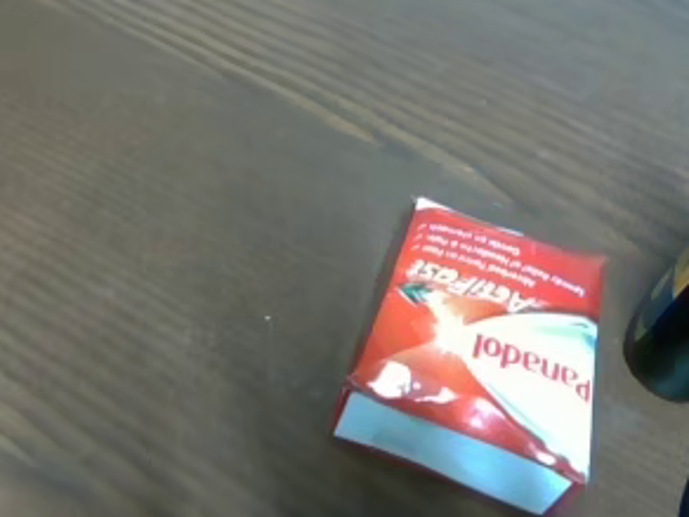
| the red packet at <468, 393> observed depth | 22 cm |
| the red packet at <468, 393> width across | 7 cm |
